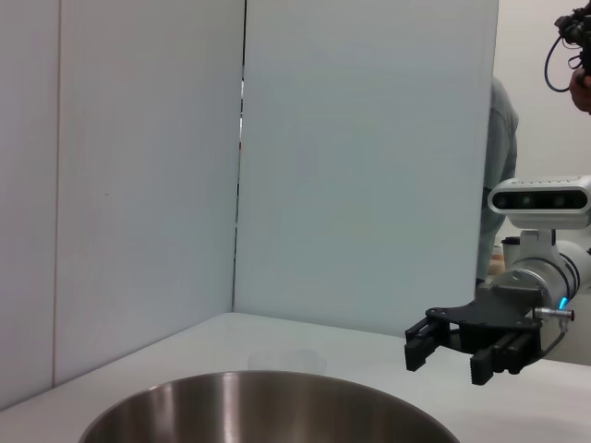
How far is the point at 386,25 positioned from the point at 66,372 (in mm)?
695

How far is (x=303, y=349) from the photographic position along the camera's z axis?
0.79m

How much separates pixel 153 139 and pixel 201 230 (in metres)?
0.19

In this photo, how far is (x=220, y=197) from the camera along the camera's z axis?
950 millimetres

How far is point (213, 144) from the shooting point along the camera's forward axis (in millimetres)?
920

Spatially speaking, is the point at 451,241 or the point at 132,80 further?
the point at 451,241

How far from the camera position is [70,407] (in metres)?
0.57

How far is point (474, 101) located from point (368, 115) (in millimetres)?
163

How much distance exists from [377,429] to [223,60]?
70.8cm

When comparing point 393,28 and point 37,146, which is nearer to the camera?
point 37,146

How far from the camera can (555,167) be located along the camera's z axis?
6.759 feet

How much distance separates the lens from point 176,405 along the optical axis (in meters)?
0.39

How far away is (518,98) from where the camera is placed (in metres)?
2.10

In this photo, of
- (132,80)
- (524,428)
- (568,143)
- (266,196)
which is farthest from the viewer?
(568,143)

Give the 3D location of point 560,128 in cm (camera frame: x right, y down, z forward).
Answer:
(97.9, -34.4, 205.4)

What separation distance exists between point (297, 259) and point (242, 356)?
0.26 metres

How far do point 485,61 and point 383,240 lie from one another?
31.6 centimetres

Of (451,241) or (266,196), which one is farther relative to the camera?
(266,196)

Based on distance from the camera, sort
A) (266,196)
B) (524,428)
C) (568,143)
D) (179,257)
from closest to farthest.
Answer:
(524,428) < (179,257) < (266,196) < (568,143)

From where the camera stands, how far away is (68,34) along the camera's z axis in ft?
2.00

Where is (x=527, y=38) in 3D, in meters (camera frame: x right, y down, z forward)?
(0.868, -0.677, 2.068)

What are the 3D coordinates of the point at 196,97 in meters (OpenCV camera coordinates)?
(-0.142, -0.193, 0.860)

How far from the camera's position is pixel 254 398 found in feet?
1.37
